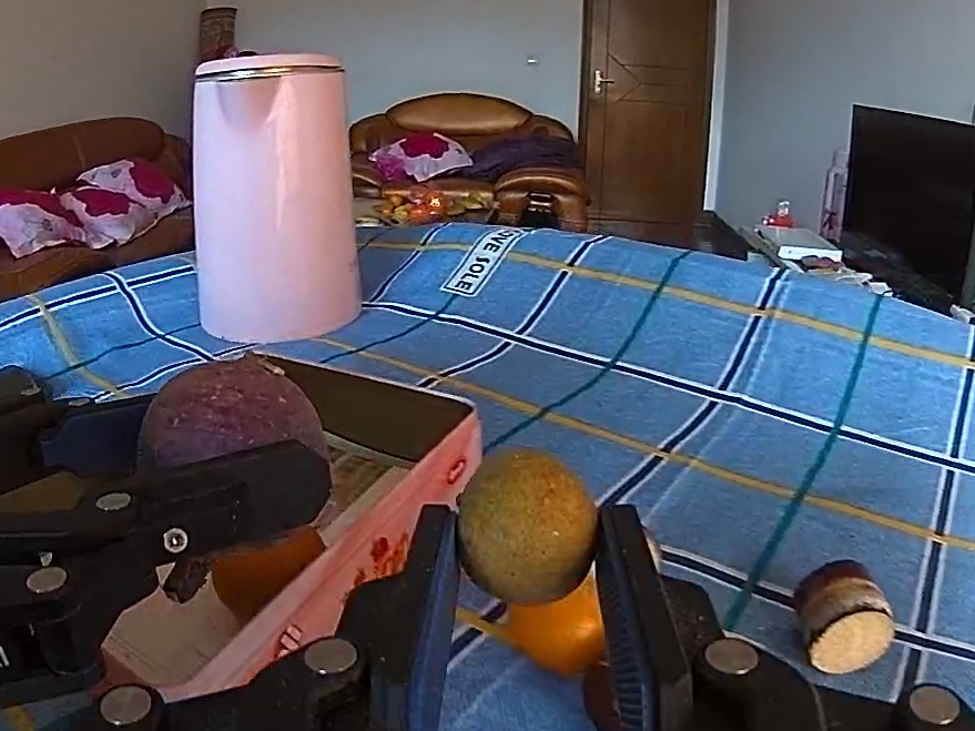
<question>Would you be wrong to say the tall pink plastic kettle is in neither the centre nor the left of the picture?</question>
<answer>yes</answer>
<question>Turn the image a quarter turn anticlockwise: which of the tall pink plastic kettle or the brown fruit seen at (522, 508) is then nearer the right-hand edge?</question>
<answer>the brown fruit</answer>
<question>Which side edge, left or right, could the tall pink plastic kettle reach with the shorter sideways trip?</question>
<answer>left</answer>
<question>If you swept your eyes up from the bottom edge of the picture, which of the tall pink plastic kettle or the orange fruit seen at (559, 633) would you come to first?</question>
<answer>the orange fruit</answer>
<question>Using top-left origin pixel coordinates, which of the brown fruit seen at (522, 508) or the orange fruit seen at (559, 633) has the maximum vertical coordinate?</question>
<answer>the orange fruit</answer>
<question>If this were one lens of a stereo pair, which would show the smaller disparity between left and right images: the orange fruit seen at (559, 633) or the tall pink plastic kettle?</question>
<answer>the tall pink plastic kettle</answer>
